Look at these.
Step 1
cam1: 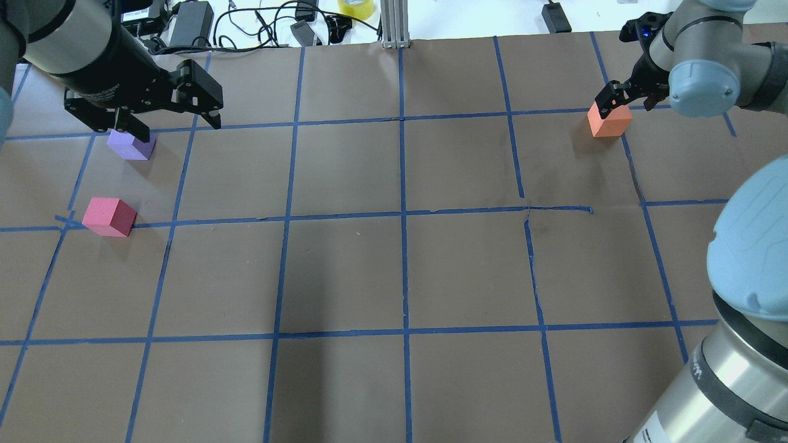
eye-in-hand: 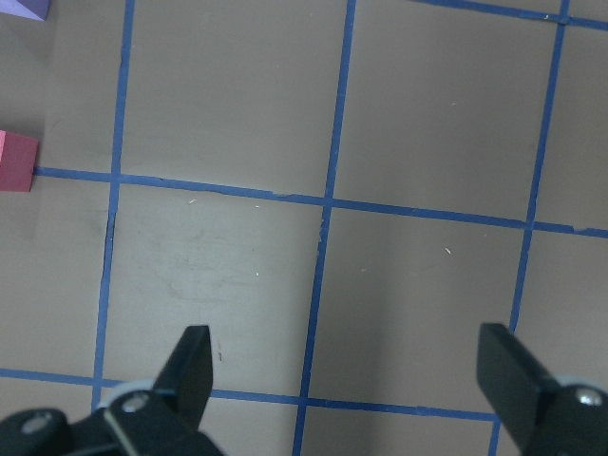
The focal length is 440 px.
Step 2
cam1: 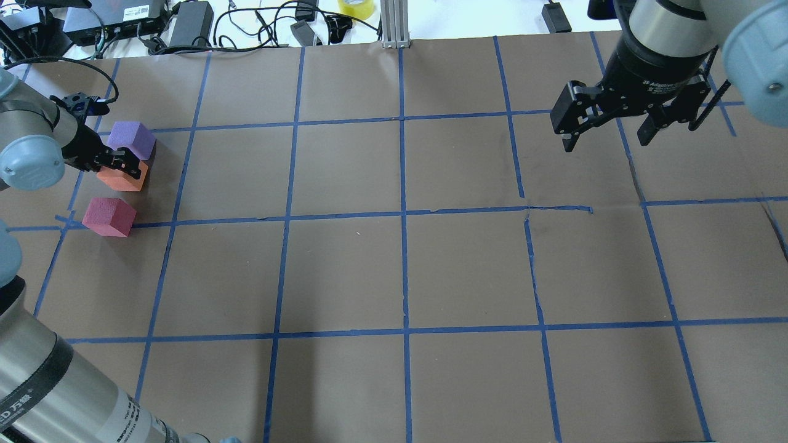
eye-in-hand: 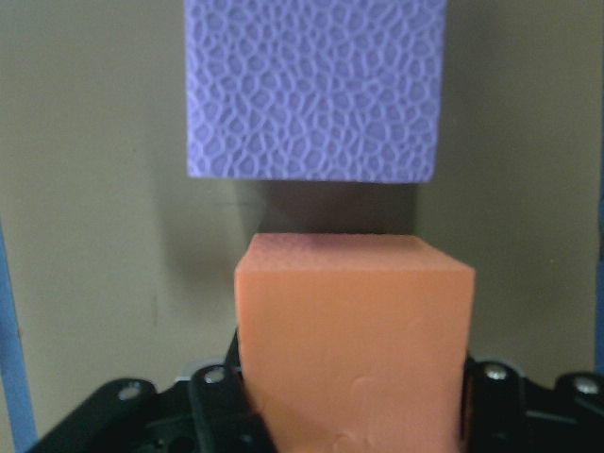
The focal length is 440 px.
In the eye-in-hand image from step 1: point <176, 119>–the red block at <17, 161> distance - 16.9 centimetres.
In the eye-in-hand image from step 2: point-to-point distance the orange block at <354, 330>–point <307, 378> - 1.7 centimetres.
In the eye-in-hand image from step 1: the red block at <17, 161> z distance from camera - 46.4 centimetres.
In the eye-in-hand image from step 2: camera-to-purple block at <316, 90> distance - 10.2 centimetres.
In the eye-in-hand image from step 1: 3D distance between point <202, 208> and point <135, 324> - 15.6 centimetres.
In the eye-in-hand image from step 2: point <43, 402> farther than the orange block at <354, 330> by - 7.2 centimetres.
